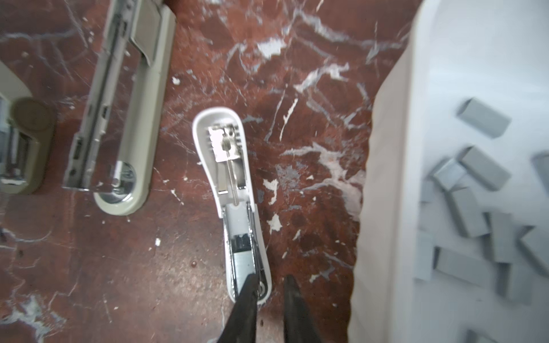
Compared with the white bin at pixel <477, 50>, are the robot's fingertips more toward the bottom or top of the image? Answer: bottom
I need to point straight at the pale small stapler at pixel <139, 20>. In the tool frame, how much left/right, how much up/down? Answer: left 8.4 centimetres, then up 11.5 centimetres
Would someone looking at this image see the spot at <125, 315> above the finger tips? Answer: no
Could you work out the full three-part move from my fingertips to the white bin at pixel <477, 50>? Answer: right 12.5 centimetres, then up 9.7 centimetres, then forward 6.9 centimetres
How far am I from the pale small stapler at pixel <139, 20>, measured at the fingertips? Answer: about 17.3 centimetres
